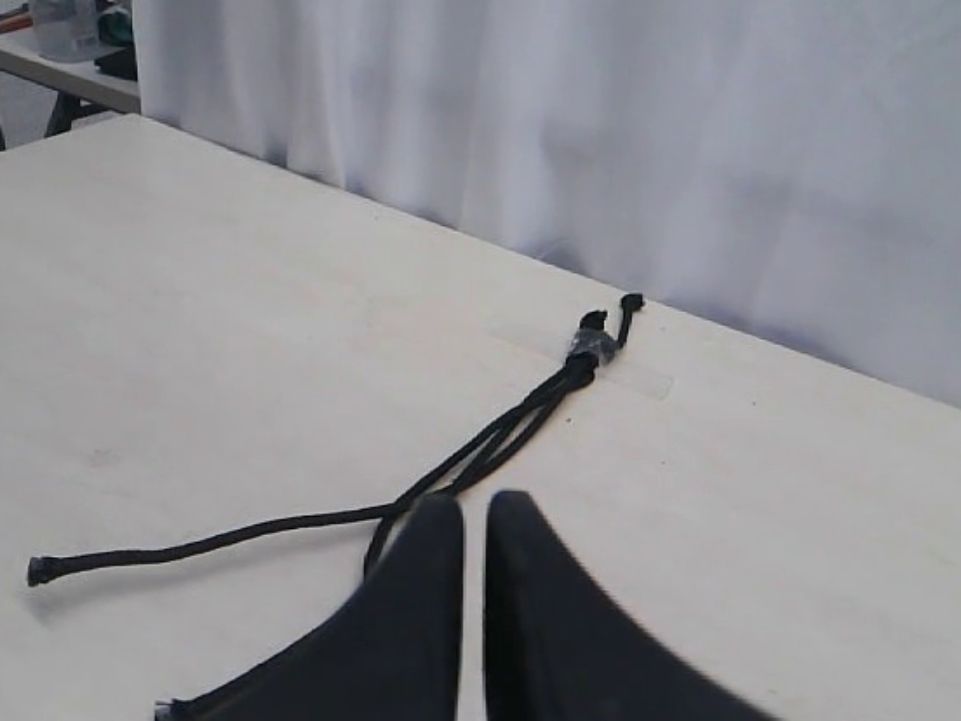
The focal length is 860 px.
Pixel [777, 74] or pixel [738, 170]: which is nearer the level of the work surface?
pixel [738, 170]

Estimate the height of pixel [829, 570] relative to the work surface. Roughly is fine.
around 0 cm

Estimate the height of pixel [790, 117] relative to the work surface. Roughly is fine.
around 17 cm

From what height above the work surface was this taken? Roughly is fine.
around 34 cm

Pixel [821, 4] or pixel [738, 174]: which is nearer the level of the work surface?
pixel [738, 174]

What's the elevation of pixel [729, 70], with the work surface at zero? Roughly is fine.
around 19 cm

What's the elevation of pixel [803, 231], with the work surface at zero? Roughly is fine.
around 9 cm

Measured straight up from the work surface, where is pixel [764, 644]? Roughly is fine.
around 0 cm

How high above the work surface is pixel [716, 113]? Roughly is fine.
around 16 cm

